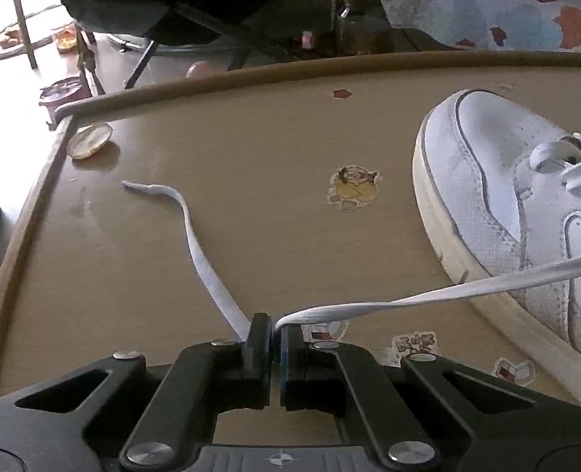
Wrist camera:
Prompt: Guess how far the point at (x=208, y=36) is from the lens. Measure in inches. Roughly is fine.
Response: about 33 in

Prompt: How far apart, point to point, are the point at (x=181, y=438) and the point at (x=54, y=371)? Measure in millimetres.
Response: about 128 mm

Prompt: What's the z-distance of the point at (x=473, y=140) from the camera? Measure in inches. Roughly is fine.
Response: about 7 in

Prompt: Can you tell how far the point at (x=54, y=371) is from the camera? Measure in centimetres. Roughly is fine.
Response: about 16 cm

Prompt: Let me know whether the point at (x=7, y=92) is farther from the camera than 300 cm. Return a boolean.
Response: false

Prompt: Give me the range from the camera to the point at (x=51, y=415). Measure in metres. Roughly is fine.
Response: about 0.07 m

